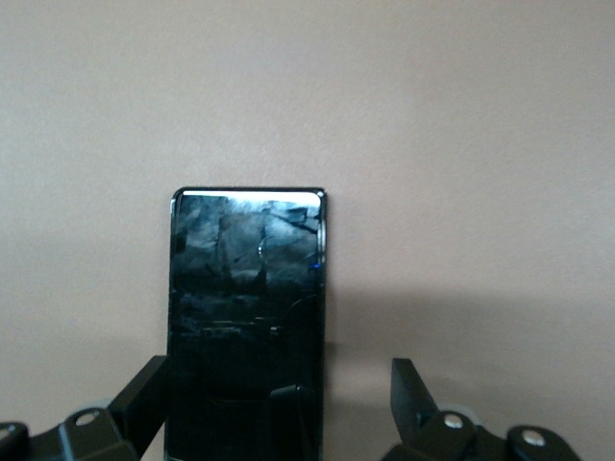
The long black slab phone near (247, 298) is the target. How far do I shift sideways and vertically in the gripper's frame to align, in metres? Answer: left: 0.018 metres / up: 0.029 metres
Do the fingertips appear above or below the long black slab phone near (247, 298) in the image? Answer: below
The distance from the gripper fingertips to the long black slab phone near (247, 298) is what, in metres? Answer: 0.035 metres
